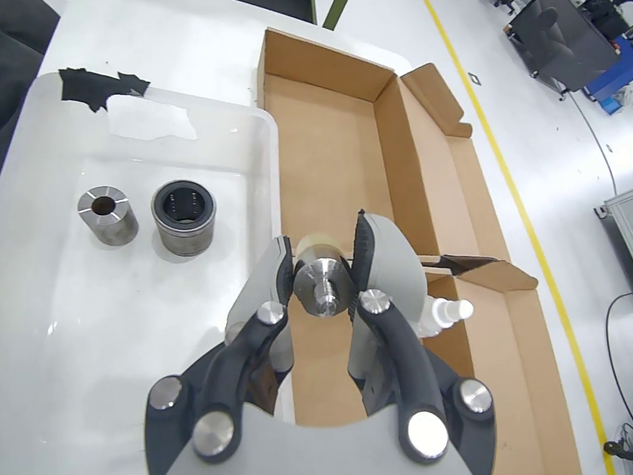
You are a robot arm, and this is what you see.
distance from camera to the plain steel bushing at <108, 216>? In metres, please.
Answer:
0.238 metres.
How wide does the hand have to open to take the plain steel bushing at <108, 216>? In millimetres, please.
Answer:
39 millimetres.
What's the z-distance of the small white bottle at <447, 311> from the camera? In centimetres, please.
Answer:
24.3 centimetres.
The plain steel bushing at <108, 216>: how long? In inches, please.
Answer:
2.3 inches.
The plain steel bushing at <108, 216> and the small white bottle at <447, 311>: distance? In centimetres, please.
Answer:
30.0 centimetres.
